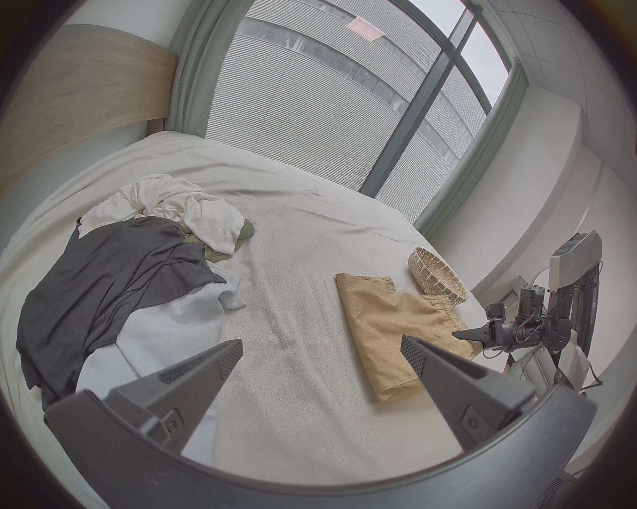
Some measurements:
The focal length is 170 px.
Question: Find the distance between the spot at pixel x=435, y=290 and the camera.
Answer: Approximately 0.463m.

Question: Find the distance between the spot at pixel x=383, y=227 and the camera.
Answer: Approximately 0.860m.

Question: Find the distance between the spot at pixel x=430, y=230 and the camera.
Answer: Approximately 1.722m.

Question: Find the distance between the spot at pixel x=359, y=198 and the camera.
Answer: Approximately 1.144m.

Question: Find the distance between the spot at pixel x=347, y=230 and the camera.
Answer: Approximately 0.605m.

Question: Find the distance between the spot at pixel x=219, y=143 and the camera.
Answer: Approximately 0.818m.

